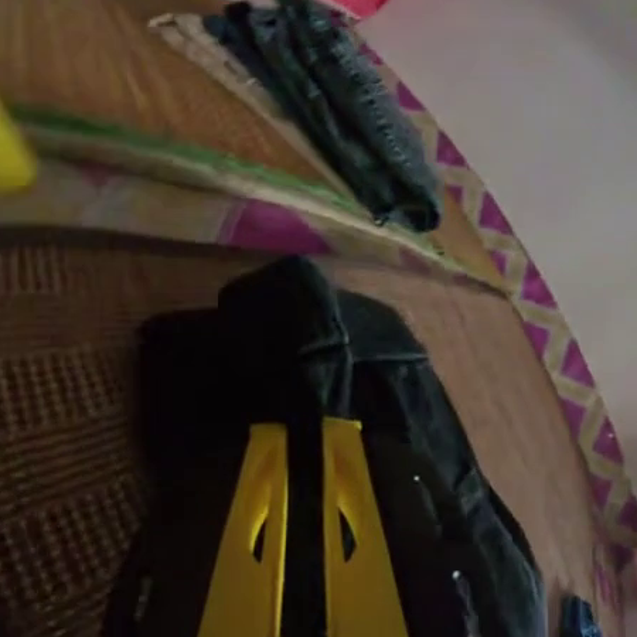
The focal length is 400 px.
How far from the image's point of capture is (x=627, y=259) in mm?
1724

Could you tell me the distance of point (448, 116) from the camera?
2205 mm

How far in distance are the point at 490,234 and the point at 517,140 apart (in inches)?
22.06

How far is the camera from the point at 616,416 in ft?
5.631

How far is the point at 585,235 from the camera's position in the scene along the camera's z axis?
1841mm

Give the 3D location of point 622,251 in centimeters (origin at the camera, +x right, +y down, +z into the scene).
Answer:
(152.0, -43.2, 174.1)

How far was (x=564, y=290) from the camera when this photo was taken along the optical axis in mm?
1894

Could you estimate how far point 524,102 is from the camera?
1974mm

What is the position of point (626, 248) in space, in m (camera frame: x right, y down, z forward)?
(1.541, -0.449, 1.730)

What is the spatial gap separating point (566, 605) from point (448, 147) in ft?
7.381

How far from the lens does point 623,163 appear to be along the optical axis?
1.720 m

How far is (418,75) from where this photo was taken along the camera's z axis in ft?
7.508

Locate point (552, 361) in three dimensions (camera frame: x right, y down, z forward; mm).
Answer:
(1220, 168, 1903)

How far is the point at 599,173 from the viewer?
179.1 centimetres

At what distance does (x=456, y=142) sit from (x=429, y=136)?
16.0 centimetres
